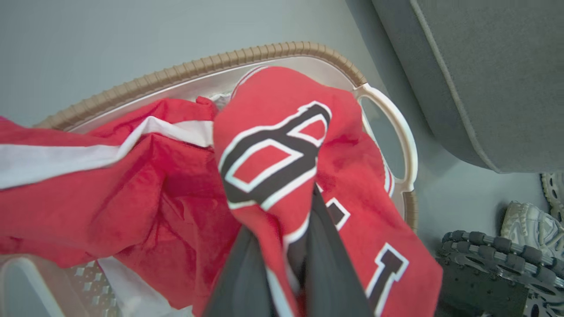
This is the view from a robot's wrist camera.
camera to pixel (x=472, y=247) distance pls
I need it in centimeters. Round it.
33 centimeters, roughly.
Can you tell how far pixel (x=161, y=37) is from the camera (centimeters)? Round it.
It's roughly 30 centimeters from the lens.
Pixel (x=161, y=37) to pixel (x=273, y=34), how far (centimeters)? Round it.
It comes to 18 centimeters.
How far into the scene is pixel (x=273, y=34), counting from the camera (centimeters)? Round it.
Looks like 36 centimeters.
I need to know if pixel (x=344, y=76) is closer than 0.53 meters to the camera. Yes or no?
Yes
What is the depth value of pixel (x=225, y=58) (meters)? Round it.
0.19 meters from the camera.
